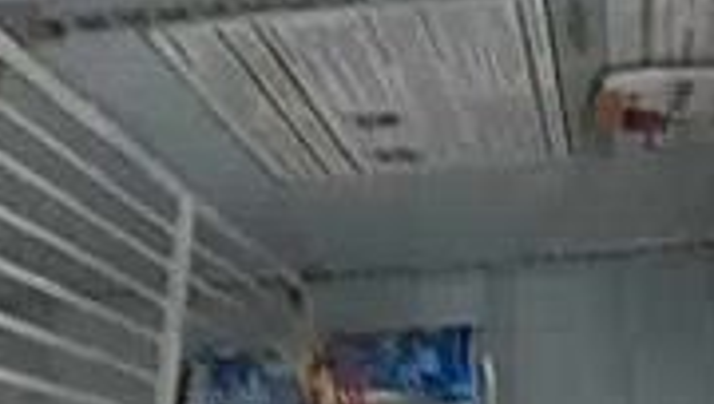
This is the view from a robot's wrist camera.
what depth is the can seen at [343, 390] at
~0.376 m.
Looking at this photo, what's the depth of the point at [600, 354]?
~0.516 m.
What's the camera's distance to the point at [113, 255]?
~0.382 m.
